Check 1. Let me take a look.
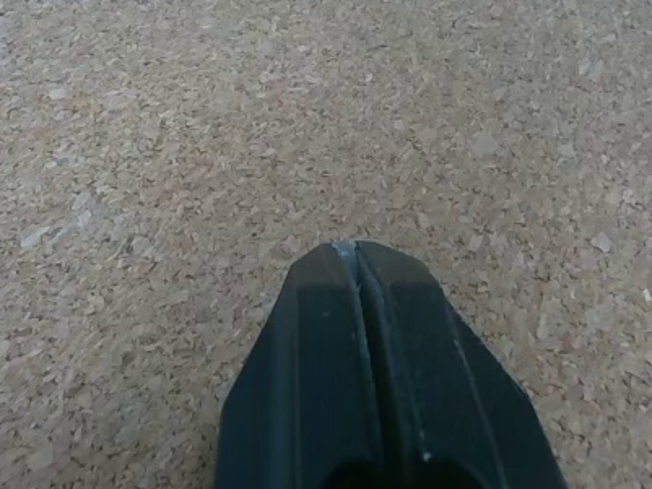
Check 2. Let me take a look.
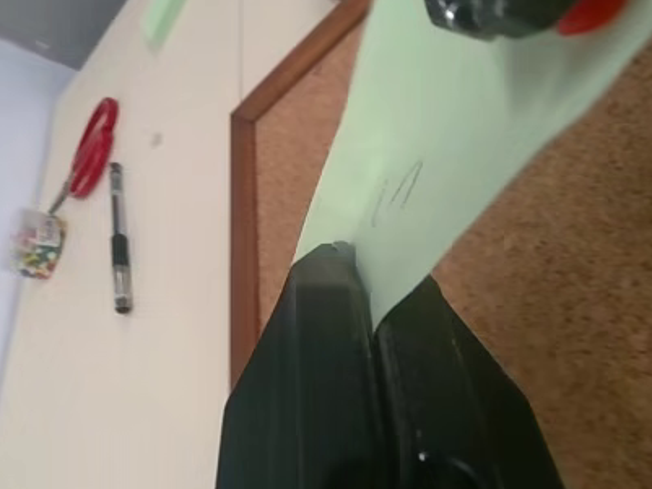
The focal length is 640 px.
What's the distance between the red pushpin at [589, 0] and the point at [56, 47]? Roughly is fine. about 846 mm
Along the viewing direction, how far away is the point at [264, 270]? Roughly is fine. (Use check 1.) about 106 mm
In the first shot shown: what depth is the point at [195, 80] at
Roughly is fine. about 131 mm
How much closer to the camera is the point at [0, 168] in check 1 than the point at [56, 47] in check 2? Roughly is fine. 673 mm
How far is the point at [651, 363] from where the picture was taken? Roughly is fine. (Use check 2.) about 128 mm
